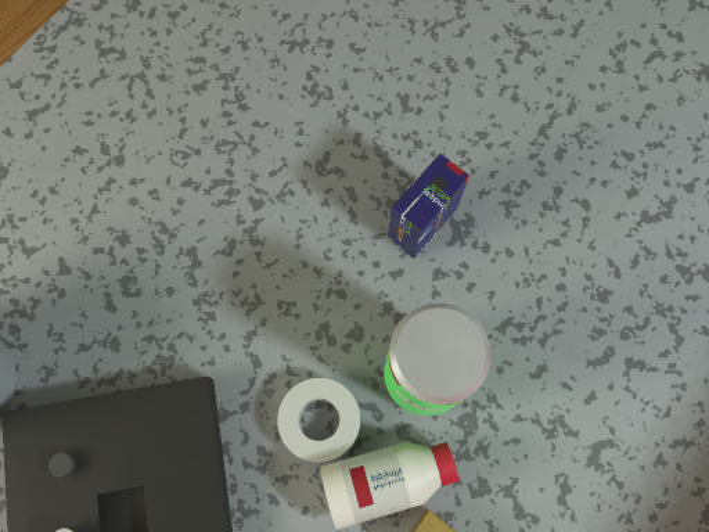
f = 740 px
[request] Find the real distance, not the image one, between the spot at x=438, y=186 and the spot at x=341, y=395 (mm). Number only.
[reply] 176
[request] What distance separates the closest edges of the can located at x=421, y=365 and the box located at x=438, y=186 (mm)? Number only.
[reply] 63
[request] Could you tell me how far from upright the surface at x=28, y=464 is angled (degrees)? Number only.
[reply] 90
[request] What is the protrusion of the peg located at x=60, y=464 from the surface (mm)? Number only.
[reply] 8
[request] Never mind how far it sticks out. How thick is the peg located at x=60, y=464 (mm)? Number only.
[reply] 17
